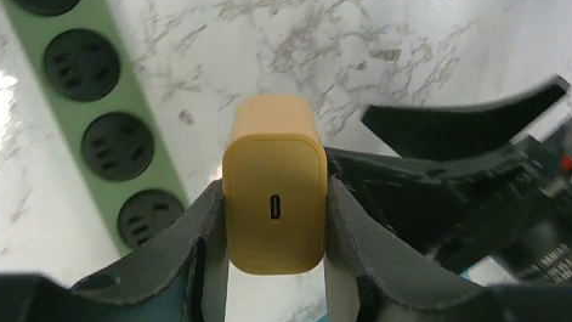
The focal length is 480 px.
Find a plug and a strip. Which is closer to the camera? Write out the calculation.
Plug: at (273, 222), depth ≈ 13.0 cm
Strip: at (71, 58), depth ≈ 23.3 cm
Compare the depths: 13.0 < 23.3
Answer: plug
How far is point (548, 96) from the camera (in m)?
0.25
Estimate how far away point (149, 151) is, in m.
0.25
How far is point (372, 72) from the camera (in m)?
0.34
